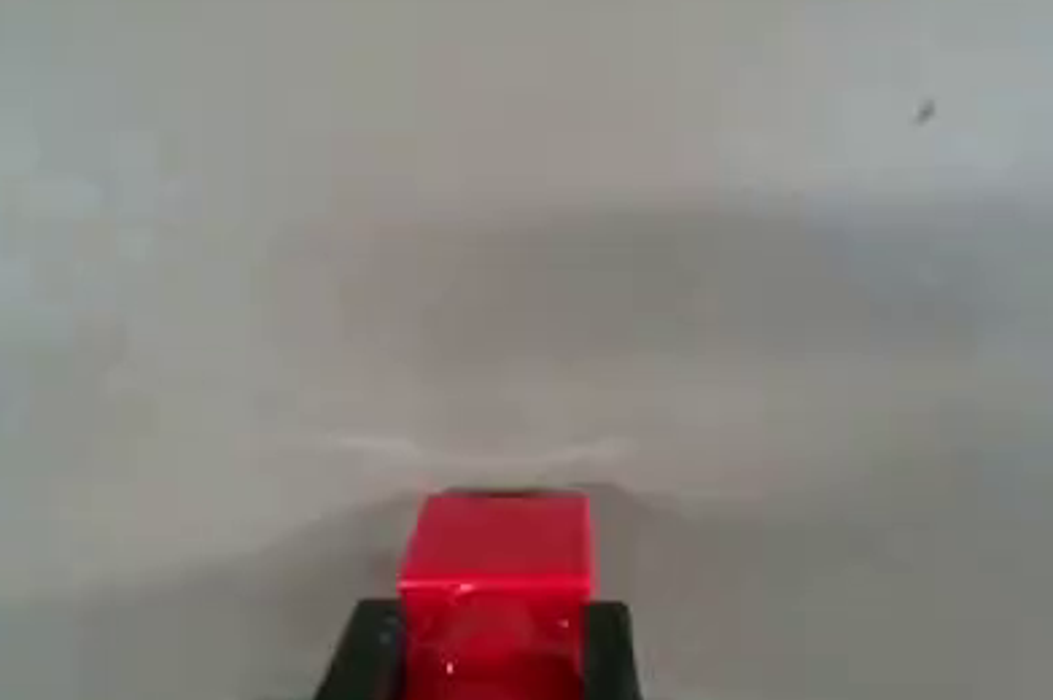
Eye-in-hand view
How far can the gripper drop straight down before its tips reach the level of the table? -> 0.043 m
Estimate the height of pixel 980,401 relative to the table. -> 0.000 m
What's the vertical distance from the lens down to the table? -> 0.193 m
